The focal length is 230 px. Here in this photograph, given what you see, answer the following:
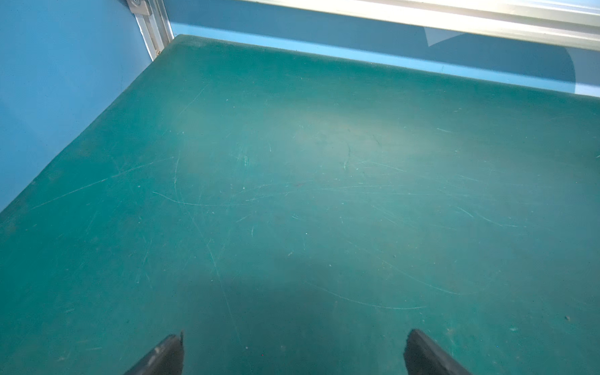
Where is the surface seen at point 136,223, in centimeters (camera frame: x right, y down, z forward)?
(-13.0, 2.7, 17.2)

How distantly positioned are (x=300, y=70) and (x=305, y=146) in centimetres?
14.8

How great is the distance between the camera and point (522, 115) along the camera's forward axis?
1.052 ft

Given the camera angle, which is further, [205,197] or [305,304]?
[205,197]

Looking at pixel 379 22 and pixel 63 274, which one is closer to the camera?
pixel 63 274

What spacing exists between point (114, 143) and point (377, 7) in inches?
12.13

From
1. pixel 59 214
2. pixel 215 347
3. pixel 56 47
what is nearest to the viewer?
pixel 215 347

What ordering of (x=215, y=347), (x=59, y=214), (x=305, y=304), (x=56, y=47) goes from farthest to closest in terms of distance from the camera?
(x=56, y=47), (x=59, y=214), (x=305, y=304), (x=215, y=347)

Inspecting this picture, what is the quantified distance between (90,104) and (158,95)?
0.077 metres

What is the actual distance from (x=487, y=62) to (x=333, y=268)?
1.174ft

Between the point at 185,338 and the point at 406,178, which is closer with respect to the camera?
the point at 185,338

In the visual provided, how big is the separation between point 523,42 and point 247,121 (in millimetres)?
356

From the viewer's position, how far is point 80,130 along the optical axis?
0.819 feet

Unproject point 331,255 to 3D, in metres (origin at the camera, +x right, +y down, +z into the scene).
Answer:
(0.024, 0.050, 0.172)

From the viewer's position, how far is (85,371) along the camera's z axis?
0.113 metres

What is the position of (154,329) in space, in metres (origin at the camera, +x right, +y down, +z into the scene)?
(-0.091, 0.083, 0.130)

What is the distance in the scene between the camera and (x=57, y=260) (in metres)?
0.149

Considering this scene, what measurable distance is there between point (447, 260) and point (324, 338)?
115 mm

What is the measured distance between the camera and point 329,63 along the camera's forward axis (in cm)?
35.9

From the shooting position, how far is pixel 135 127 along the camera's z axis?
9.49 inches

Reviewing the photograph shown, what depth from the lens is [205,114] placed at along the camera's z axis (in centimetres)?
26.2

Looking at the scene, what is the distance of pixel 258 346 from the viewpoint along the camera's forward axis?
13.0cm

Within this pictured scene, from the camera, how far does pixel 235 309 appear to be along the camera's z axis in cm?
14.2
